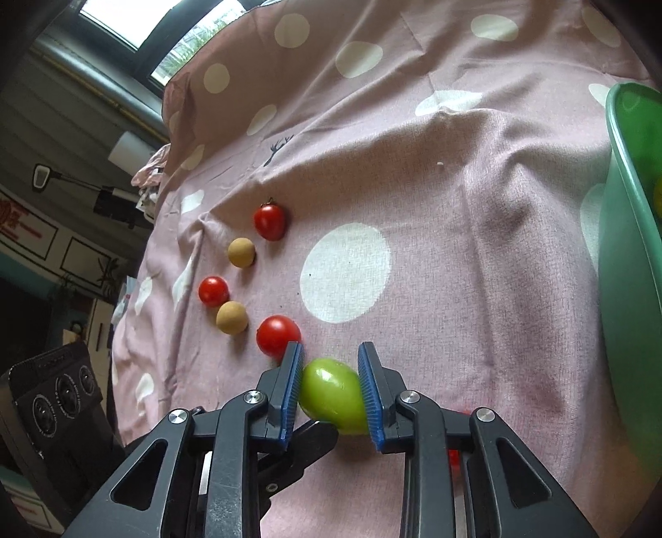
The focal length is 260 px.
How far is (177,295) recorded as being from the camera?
0.243m

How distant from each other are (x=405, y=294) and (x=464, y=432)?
0.086 m

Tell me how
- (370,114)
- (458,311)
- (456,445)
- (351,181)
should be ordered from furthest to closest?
(370,114), (351,181), (458,311), (456,445)

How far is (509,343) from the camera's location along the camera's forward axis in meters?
0.086

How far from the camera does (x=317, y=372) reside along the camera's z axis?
0.109 m

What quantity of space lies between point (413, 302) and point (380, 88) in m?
0.224

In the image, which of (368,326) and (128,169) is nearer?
(368,326)

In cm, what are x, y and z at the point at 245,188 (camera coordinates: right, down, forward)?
(-7.9, -8.9, 21.9)

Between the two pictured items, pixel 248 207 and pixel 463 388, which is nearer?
pixel 463 388

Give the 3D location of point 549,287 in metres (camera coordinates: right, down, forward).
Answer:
(0.086, 0.002, 0.073)

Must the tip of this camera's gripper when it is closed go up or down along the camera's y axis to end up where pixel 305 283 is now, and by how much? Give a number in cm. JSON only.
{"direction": "up", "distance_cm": 3.7}

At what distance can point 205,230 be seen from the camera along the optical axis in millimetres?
238

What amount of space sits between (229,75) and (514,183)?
1.684 ft

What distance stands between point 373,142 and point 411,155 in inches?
1.11

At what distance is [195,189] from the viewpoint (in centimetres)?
38.3

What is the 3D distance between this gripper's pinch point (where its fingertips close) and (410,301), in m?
0.051

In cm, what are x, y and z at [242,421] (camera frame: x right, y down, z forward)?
(-2.6, 4.2, 6.6)

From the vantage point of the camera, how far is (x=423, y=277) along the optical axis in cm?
13.5

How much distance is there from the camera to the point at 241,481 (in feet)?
0.145

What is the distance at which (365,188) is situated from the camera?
0.559 feet

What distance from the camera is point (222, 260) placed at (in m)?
0.237

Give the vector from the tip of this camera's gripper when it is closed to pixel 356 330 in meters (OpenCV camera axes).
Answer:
(0.014, -0.010, 0.017)

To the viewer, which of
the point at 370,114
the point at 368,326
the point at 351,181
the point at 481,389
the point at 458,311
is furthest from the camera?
the point at 370,114

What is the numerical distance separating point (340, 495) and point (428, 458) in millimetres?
95

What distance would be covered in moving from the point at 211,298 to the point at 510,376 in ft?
0.733

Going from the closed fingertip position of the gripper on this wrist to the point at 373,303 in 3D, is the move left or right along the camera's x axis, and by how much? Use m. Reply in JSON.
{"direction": "right", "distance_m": 0.024}

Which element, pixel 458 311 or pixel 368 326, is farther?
pixel 368 326
